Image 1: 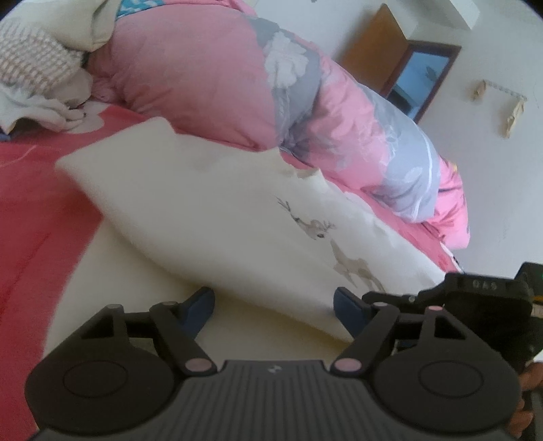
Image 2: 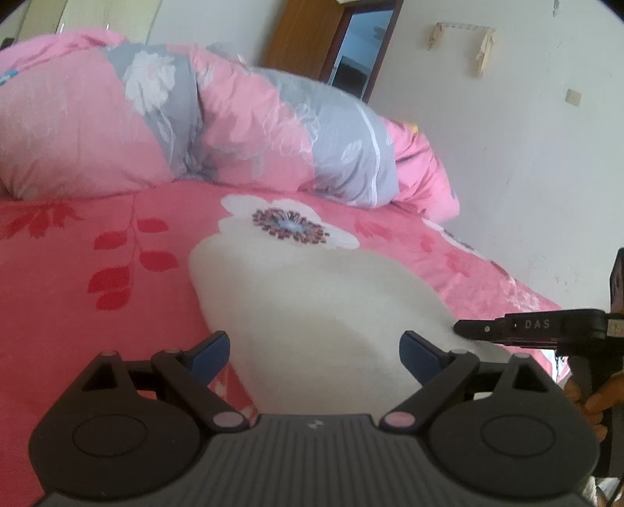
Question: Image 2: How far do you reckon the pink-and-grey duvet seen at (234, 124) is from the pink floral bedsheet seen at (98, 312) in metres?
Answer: 0.377m

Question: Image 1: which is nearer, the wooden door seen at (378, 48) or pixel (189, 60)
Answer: pixel (189, 60)

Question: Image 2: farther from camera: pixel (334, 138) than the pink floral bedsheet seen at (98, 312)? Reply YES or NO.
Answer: YES

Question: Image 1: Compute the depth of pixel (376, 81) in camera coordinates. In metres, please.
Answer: 2.270m

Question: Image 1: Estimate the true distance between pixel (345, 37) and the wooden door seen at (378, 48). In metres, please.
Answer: 0.362m

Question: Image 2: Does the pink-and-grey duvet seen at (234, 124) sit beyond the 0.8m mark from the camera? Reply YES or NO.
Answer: NO

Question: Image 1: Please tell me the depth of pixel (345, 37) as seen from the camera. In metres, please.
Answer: 1.982m

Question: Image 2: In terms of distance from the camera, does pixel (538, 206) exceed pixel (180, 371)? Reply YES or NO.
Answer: YES

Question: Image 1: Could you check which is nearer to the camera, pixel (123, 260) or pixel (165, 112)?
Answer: pixel (123, 260)

